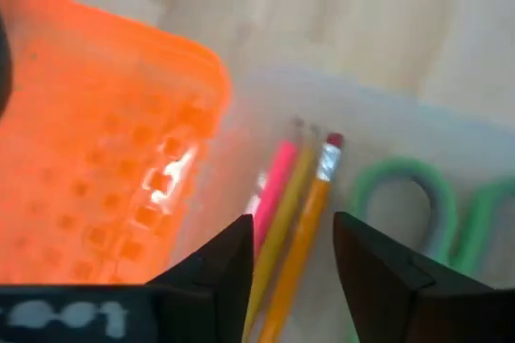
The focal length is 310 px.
**Question:** If this photo were rotated 90 degrees clockwise, would the pink pen at (274,194) be below or above the green-handled scissors at (445,211)?
**Answer:** Above

**Question:** After a 180-degree roll of the camera about its lens axis, is the pink pen at (274,194) pictured to the left or right of the green-handled scissors at (445,211)?
**Answer:** Right

